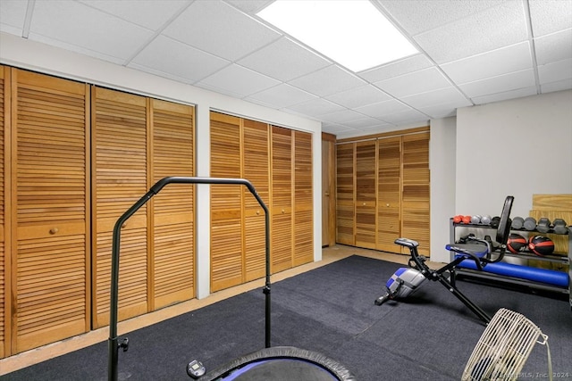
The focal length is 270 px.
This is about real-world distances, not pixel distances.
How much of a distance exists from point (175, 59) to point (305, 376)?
2.90 metres

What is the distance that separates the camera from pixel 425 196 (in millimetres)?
5332

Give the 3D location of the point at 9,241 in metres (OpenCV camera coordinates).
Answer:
(-2.32, 0.43, 2.29)

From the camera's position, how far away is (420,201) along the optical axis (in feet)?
17.7

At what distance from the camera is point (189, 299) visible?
3.46 m

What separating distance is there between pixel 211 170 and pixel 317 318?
2.24 metres

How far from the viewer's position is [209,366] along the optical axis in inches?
84.2

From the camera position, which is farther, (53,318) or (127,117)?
(127,117)

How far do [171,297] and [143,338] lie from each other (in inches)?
29.9

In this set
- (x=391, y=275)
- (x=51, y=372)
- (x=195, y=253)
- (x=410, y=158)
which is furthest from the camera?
(x=410, y=158)

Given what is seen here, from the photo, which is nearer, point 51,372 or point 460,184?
point 51,372

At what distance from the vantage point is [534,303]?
324 centimetres

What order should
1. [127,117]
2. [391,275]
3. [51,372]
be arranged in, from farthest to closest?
[391,275], [127,117], [51,372]

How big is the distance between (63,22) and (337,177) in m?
5.62

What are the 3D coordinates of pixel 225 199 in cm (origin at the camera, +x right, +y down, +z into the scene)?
(-85, 13, 382)

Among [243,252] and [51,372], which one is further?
[243,252]

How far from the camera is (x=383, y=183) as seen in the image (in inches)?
232

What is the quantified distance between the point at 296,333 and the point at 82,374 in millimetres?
1725

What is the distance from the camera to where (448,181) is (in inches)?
198

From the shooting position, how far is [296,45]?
95.5 inches

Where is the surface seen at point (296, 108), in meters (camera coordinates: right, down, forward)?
(0.17, -1.33, 4.40)

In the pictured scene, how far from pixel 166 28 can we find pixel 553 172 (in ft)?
16.2

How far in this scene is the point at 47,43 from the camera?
239cm
